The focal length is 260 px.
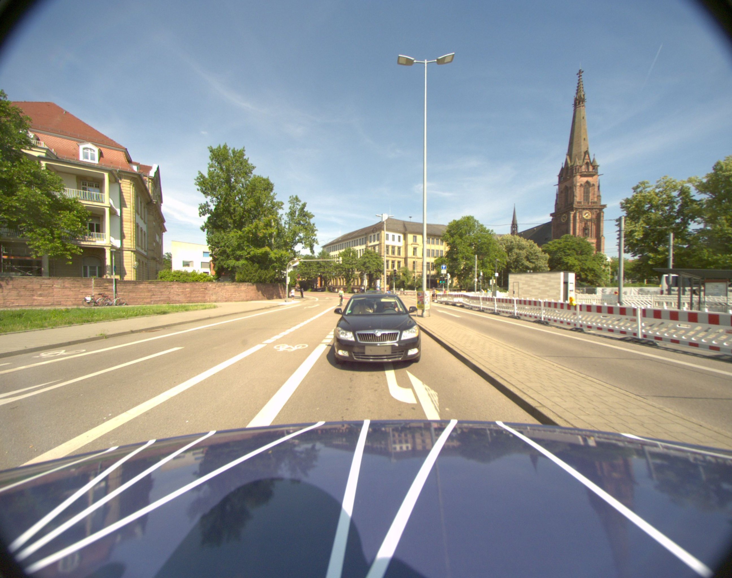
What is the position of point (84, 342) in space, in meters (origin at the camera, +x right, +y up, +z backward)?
(-9.13, -1.64, -8.30)

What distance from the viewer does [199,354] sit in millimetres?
6896

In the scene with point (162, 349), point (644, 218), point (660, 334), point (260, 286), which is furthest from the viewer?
point (644, 218)

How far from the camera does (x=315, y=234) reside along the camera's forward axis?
118 ft

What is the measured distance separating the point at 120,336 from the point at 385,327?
34.1ft

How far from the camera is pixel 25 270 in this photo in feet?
85.4

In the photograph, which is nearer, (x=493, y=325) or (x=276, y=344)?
(x=276, y=344)

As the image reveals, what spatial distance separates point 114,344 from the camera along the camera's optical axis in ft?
28.2

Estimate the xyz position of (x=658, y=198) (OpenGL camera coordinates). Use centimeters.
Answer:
(4625, 1480, -4091)

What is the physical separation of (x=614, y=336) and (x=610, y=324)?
4.61 meters

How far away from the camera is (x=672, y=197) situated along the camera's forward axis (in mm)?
43346

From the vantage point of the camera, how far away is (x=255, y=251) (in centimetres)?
3241

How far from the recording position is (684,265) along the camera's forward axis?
145ft

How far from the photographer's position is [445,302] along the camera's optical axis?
27.9m

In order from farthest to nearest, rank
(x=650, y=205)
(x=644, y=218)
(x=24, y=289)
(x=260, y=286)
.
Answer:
(x=650, y=205) → (x=644, y=218) → (x=260, y=286) → (x=24, y=289)

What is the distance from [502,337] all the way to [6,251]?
42.4 m

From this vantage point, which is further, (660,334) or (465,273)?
(465,273)

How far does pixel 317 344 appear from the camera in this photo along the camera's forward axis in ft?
25.8

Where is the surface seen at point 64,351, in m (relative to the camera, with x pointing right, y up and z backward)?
(-9.02, -1.76, -7.65)

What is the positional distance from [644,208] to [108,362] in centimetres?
6710

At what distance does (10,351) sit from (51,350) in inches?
34.3

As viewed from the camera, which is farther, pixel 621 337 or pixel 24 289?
pixel 24 289

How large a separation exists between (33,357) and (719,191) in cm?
6802
